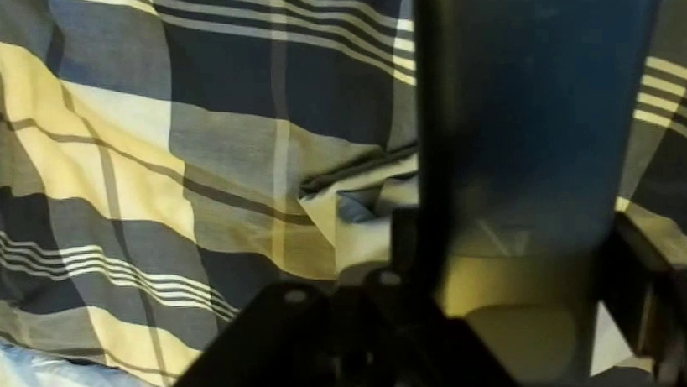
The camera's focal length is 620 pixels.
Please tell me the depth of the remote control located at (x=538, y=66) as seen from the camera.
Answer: 0.120 metres
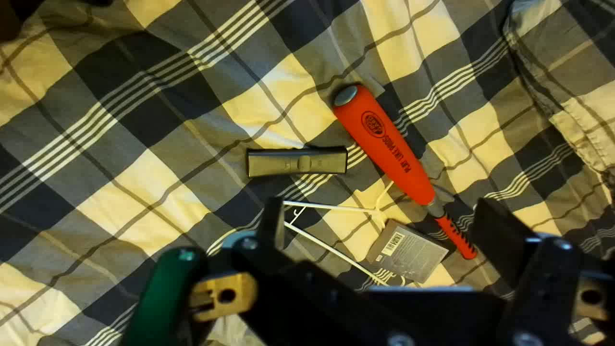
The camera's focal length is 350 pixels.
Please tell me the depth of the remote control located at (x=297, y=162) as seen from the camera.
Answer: 0.654 metres
